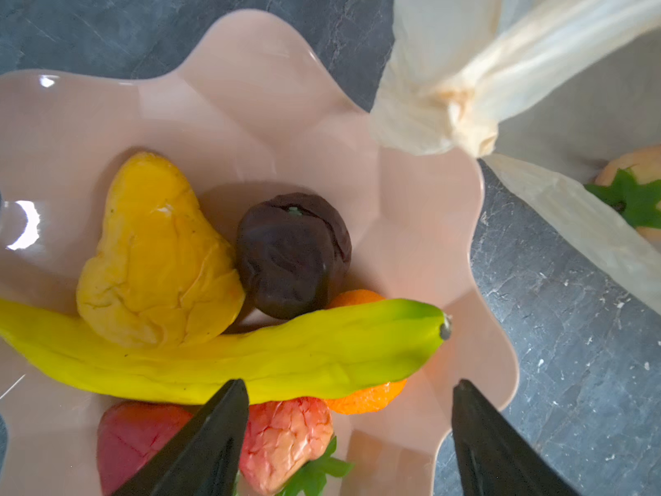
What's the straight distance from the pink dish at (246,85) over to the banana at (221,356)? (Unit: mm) about 116 mm
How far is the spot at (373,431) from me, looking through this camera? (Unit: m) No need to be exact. about 0.17 m
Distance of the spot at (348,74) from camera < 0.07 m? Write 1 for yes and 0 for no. 0
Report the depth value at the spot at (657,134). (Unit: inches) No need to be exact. about 7 in
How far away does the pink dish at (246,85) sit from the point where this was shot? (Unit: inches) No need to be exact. about 5 in
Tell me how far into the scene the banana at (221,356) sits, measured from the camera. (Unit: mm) about 137 mm
